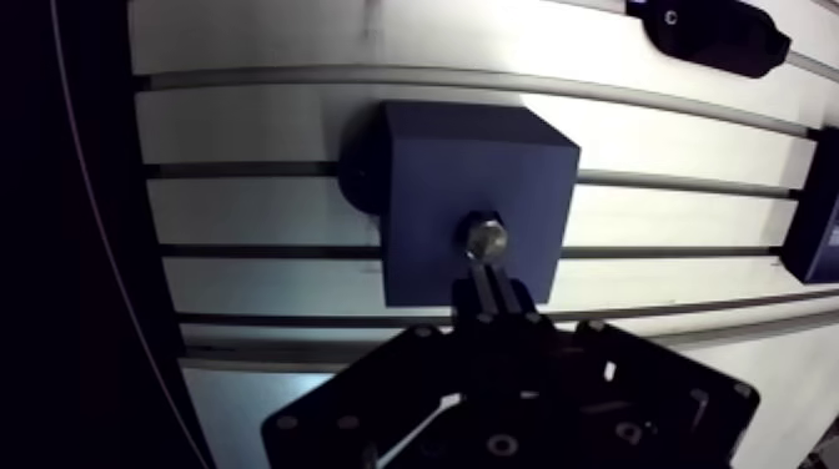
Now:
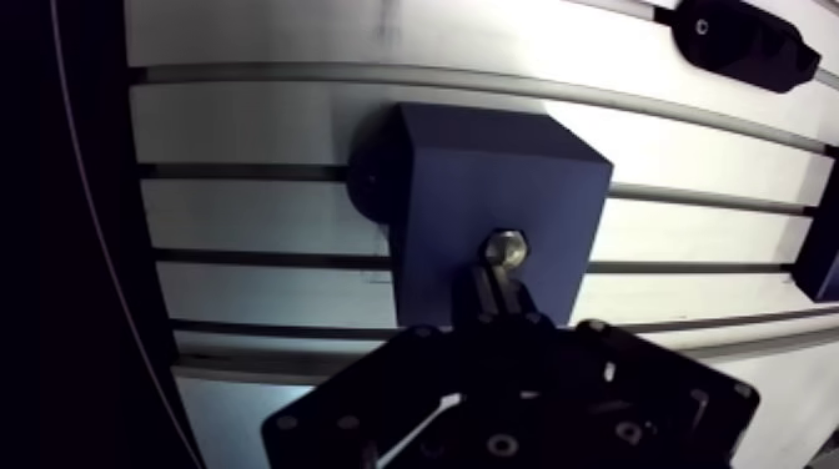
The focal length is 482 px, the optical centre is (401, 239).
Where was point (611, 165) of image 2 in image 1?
[579, 149]
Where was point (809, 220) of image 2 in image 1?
[794, 203]
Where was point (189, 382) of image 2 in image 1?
[195, 373]
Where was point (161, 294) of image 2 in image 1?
[168, 289]
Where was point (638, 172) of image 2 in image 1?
[616, 159]
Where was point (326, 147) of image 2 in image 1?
[318, 145]
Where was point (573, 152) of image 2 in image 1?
[544, 140]
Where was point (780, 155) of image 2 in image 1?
[761, 139]
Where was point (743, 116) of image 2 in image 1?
[720, 102]
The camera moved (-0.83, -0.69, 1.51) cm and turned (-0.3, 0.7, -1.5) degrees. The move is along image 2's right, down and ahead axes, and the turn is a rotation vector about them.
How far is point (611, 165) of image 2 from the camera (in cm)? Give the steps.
In image 1: (579, 149)
Lens distortion: too large to triangulate
Estimated depth ≈ 16.2 cm
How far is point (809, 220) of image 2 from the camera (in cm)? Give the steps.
In image 1: (794, 203)
Lens distortion: too large to triangulate
Estimated depth ≈ 26.9 cm
